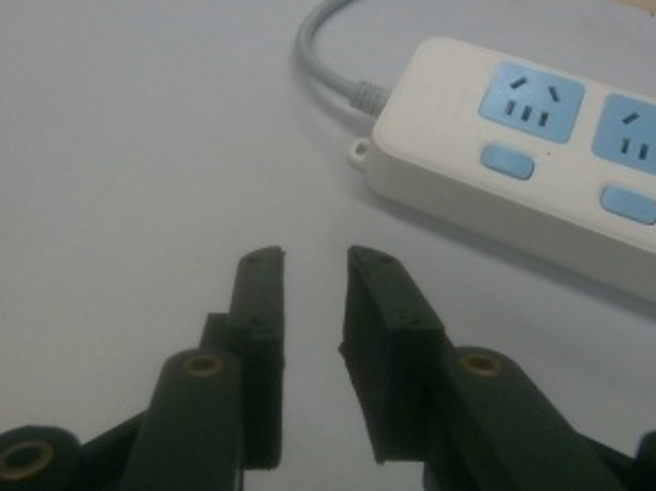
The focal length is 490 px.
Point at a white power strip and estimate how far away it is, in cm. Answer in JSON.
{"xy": [584, 163], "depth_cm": 17.5}
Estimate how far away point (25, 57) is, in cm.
25.4
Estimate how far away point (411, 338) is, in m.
0.074
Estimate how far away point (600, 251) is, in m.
0.169
